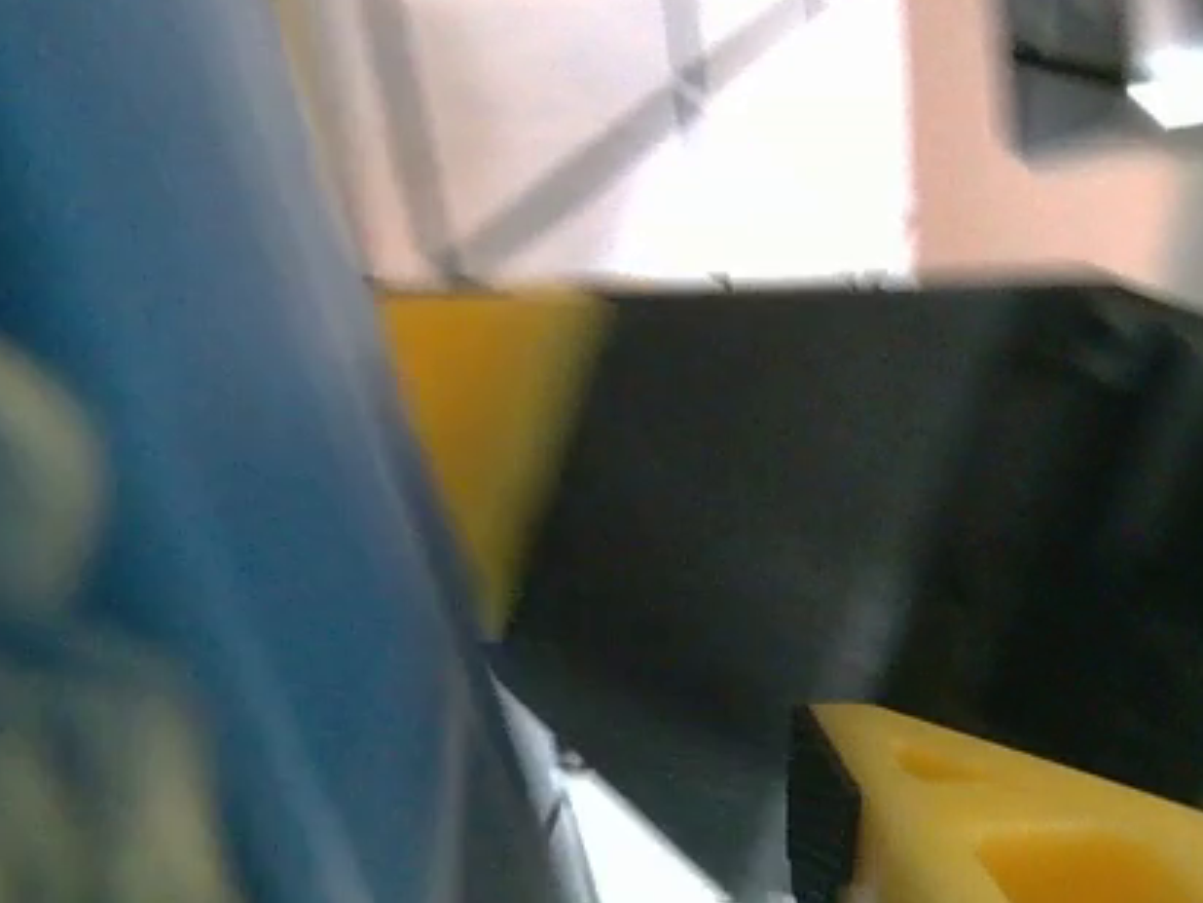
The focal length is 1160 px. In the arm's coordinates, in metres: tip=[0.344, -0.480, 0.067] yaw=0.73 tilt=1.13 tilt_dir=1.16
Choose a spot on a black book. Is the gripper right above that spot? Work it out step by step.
Black book: at (795, 539)
Spot straight below the gripper: (536, 750)
Error right in the image ≈ 0.010 m
Error up in the image ≈ 0.018 m
Image right, in the arm's axes = (cos(yaw), sin(yaw)) = (cos(0.73), sin(0.73)) = (0.745, 0.667)
Image up, in the arm's axes = (-sin(yaw), cos(yaw)) = (-0.667, 0.745)
Move = error right × image right + error up × image up = 0.010 × (0.745, 0.667) + 0.018 × (-0.667, 0.745) = (-0.005, 0.020) m
New position = tip + move = (0.344, -0.480) + (-0.005, 0.020) = (0.339, -0.460) m
Distance to move = √((-0.005)² + 0.020²) = 0.021 m
Lined up (within 0.02 m)? 0.021 ≥ 0.02, so no
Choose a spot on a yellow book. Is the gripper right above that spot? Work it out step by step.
Yellow book: at (489, 422)
Spot straight below the gripper: (536, 750)
Error right in the image ≈ 0.006 m, ignoring height (the point only appears left of the landing spot because of the viewpoint)
Error up in the image ≈ 0.026 m
Image right, in the arm's axes = (cos(yaw), sin(yaw)) = (cos(0.73), sin(0.73)) = (0.745, 0.667)
Image up, in the arm's axes = (-sin(yaw), cos(yaw)) = (-0.667, 0.745)
Move = error right × image right + error up × image up = 0.006 × (0.745, 0.667) + 0.026 × (-0.667, 0.745) = (-0.013, 0.023) m
New position = tip + move = (0.344, -0.480) + (-0.013, 0.023) = (0.331, -0.457) m
Distance to move = √((-0.013)² + 0.023²) = 0.026 m
Lined up (within 0.02 m)? 0.026 ≥ 0.02, so no
